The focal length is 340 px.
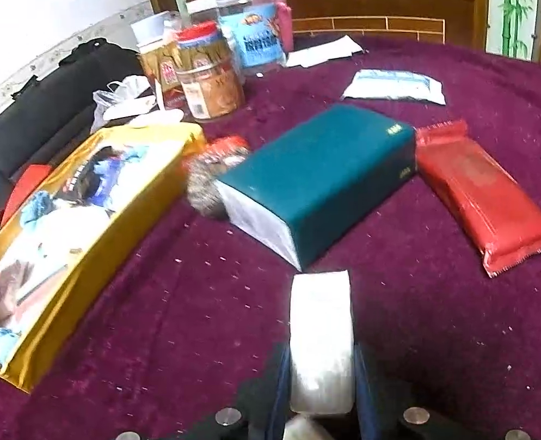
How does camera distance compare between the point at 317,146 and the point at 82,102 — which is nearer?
the point at 317,146

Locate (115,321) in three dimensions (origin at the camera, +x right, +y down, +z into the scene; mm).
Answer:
(-128, 76, 242)

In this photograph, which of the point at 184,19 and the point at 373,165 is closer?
the point at 373,165

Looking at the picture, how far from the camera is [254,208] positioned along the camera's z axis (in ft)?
0.73

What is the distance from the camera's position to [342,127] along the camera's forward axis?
0.26 meters

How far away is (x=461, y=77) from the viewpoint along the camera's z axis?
431 mm

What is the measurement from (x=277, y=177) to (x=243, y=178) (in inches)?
1.00

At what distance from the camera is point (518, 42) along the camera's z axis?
88.5 centimetres

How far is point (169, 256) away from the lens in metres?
0.28

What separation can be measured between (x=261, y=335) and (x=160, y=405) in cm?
8.3

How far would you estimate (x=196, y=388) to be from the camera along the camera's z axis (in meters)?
0.19

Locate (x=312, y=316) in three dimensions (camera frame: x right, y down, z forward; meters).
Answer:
(0.015, 0.035, 0.118)

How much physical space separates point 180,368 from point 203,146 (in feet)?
0.76

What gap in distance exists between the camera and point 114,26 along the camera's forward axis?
4.865 ft

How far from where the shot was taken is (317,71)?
20.46 inches

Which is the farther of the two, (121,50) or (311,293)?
(121,50)

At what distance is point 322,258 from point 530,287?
0.15 meters
